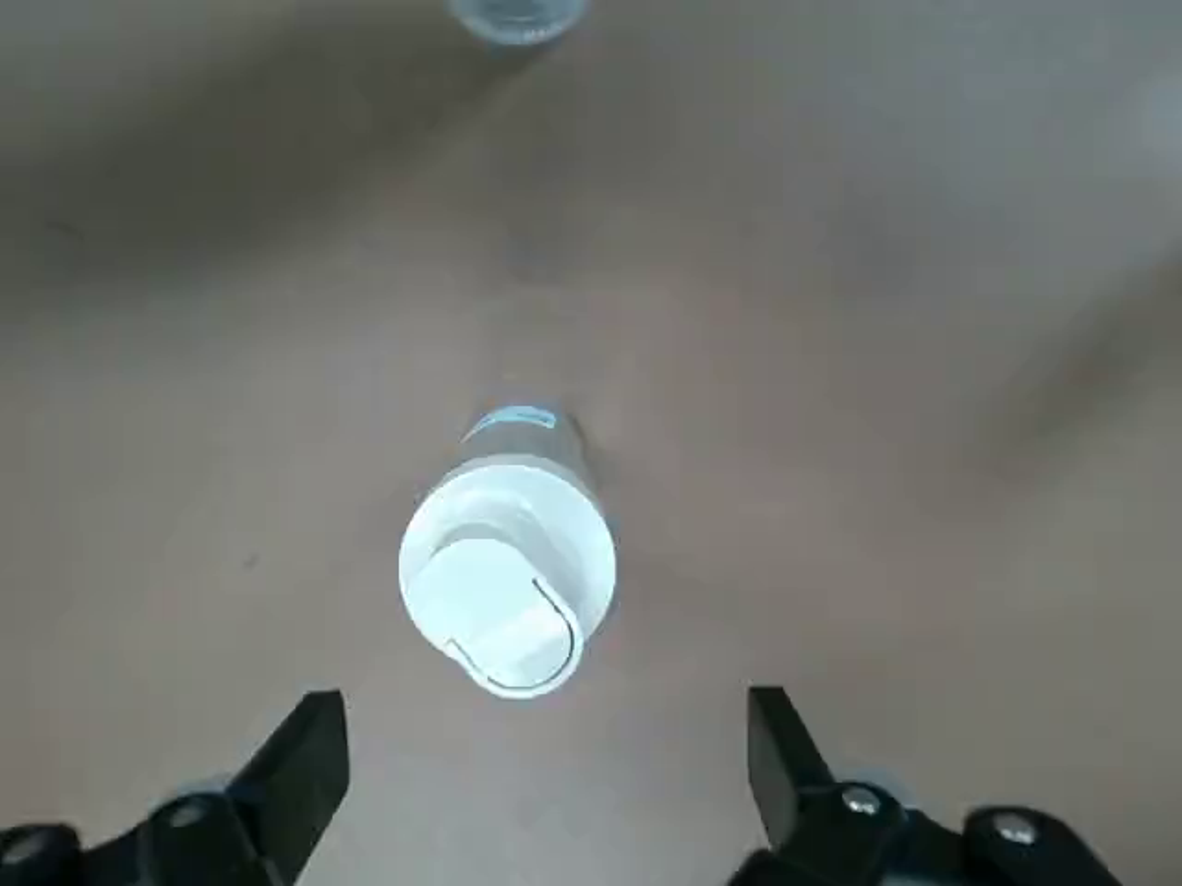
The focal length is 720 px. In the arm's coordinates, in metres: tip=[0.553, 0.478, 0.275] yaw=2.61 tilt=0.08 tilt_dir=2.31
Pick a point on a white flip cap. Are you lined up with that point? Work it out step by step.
White flip cap: pixel (510, 584)
Going straight down, the gripper lands at: (553, 665)
Gap right in the picture ≈ -0.010 m
Gap up in the picture ≈ 0.022 m
Picture right, in the arm's axes = (cos(yaw), sin(yaw)) = (cos(2.61), sin(2.61)) = (-0.862, 0.507)
Picture up, in the arm's axes = (-sin(yaw), cos(yaw)) = (-0.507, -0.862)
Move = gap right × picture right + gap up × picture up = -0.010 × (-0.862, 0.507) + 0.022 × (-0.507, -0.862) = (-0.003, -0.024) m
New position = tip + move = (0.553, 0.478) + (-0.003, -0.024) = (0.550, 0.454) m
Distance to move = √((-0.003)² + (-0.024)²) = 0.024 m
Lined up (within 0.02 m)? 0.024 ≥ 0.02, so no
